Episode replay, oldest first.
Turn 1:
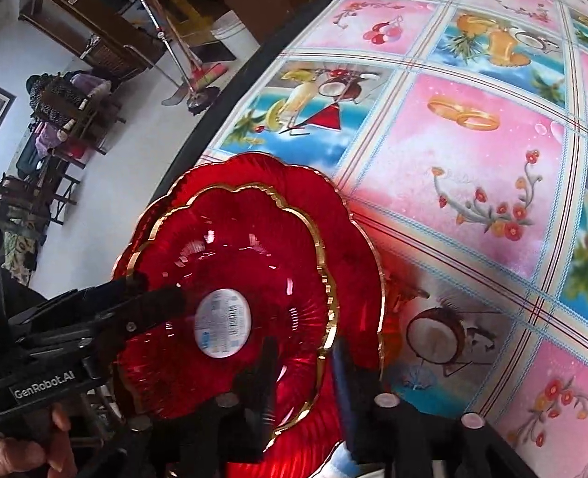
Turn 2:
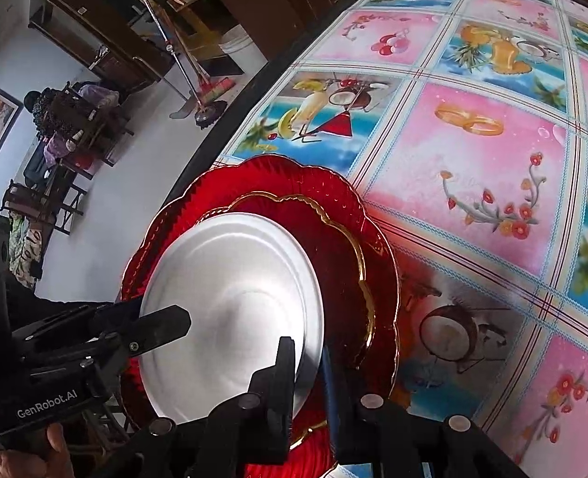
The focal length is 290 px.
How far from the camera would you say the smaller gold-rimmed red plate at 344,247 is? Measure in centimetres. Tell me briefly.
I'd say 14.6 cm.
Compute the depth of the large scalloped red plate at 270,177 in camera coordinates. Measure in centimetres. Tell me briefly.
About 18.2 cm from the camera.
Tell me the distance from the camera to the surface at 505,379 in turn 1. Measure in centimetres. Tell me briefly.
10.7 cm.
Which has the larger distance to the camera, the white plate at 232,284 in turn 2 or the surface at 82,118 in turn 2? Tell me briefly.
The surface at 82,118 in turn 2 lies farther out.
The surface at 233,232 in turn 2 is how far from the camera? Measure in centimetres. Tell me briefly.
16.0 cm from the camera.
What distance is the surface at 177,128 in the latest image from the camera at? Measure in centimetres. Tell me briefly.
199.1 cm or so.
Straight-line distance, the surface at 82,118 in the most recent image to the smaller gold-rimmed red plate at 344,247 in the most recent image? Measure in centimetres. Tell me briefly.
Best guess: 304.4 cm.
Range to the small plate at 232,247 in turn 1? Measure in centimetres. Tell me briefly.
Its depth is about 17.9 cm.
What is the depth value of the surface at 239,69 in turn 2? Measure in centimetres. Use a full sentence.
The camera is 182.5 cm from the surface at 239,69 in turn 2.
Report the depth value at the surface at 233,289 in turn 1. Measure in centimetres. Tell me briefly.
17.8 cm from the camera.
